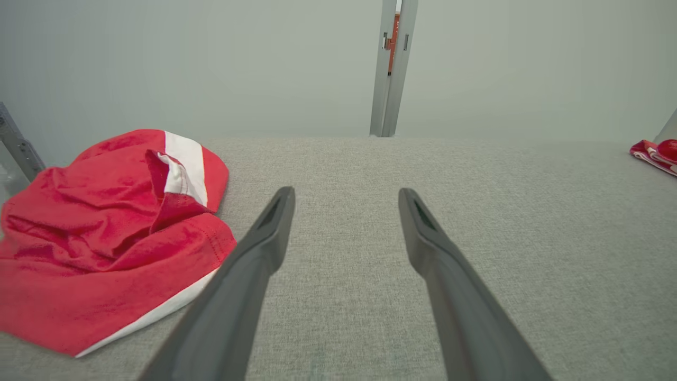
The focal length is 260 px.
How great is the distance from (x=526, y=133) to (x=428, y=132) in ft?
1.030

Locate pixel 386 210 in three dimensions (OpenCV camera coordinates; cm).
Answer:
(4.9, 2.9, 26.5)

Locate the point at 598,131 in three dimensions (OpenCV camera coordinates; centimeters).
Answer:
(85.2, -16.7, 81.0)

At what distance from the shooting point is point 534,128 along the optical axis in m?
0.785

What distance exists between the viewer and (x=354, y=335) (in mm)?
169

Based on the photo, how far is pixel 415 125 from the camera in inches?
29.63

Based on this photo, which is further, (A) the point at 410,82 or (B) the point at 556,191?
(A) the point at 410,82

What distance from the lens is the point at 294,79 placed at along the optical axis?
0.653 m

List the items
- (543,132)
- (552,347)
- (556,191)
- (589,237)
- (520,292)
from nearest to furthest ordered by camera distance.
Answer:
(552,347)
(520,292)
(589,237)
(556,191)
(543,132)

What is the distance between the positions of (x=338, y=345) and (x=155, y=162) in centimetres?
19.5

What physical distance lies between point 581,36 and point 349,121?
0.646m

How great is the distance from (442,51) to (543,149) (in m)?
0.362

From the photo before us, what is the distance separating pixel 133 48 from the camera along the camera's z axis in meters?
0.579

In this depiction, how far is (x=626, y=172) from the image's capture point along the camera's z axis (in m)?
0.365

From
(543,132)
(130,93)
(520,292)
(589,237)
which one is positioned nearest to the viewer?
(520,292)

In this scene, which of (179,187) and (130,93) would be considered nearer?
(179,187)

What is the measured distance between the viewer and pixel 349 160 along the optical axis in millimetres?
350

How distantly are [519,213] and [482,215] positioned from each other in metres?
0.044

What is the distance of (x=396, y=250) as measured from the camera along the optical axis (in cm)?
22.3

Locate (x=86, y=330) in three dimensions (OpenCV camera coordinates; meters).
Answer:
(-0.158, 0.093, 0.152)

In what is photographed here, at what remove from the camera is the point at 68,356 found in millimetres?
149

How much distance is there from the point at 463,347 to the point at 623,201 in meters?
0.399

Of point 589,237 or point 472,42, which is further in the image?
point 472,42
